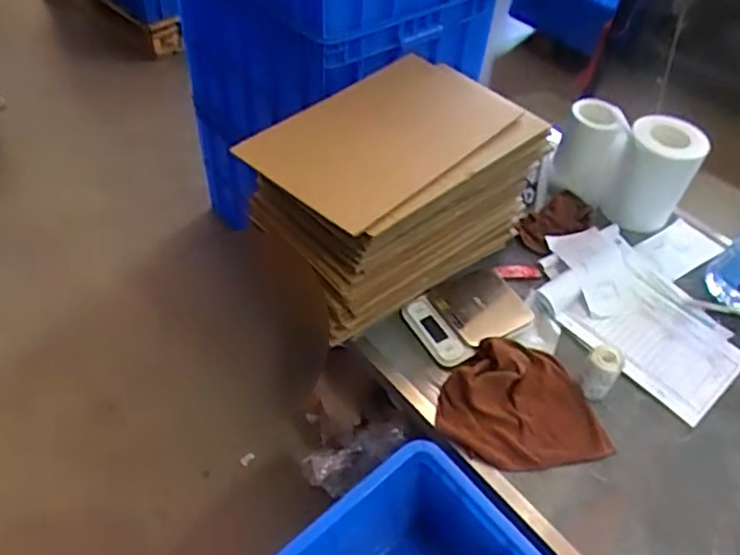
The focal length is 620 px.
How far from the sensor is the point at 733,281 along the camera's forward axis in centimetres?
112.8

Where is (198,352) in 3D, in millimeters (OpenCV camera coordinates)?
(-453, 200, 1637)

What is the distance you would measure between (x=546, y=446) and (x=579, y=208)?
533 mm

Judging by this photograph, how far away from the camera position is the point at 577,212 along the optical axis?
124.4cm

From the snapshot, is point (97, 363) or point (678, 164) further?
point (97, 363)

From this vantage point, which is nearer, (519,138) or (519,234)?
(519,138)

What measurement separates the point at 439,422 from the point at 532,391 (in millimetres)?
154

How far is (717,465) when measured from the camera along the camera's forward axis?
947 millimetres

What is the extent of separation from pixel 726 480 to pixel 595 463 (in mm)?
209

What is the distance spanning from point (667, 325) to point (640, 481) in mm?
305

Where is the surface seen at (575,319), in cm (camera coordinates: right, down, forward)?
(36.5, 7.5, 110.0)

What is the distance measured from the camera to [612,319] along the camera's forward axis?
1.103 meters

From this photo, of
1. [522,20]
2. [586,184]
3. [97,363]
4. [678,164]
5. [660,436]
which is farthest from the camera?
[522,20]

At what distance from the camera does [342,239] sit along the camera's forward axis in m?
0.861

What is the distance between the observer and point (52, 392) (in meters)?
1.623

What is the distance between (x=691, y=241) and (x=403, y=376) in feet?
2.178

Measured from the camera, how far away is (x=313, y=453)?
53.26 inches

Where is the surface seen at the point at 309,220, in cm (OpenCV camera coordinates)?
(-8.7, -8.2, 89.7)

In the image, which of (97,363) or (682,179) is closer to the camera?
(682,179)

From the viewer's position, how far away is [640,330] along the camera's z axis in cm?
108.5

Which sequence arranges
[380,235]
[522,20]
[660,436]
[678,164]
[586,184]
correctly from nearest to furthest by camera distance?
[380,235] → [660,436] → [678,164] → [586,184] → [522,20]

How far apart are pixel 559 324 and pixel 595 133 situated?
42.4 cm

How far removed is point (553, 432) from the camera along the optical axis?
936 mm
